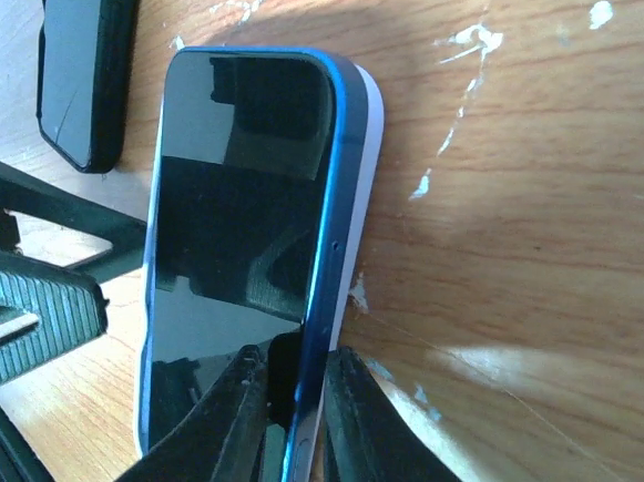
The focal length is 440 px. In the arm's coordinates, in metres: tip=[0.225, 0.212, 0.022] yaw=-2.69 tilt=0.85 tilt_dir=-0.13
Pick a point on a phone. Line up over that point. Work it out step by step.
Phone: at (268, 139)
Spot straight below the gripper: (298, 361)
Error right in the picture ~ 0.002 m
Error up in the picture ~ 0.047 m
Picture right, in the arm's axes = (cos(yaw), sin(yaw)) = (cos(-2.69), sin(-2.69)) = (-0.900, -0.436)
Picture up, in the arm's axes = (-sin(yaw), cos(yaw)) = (0.436, -0.900)
Move = error right * picture right + error up * picture up = 0.002 * (-0.900, -0.436) + 0.047 * (0.436, -0.900) = (0.019, -0.043) m
Target = tip + move = (0.225, 0.212) + (0.019, -0.043) = (0.244, 0.169) m
Length of the move = sqrt(0.019**2 + (-0.043)**2) = 0.047 m
Lined up before the move (within 0.02 m)? 0.047 >= 0.02, so no
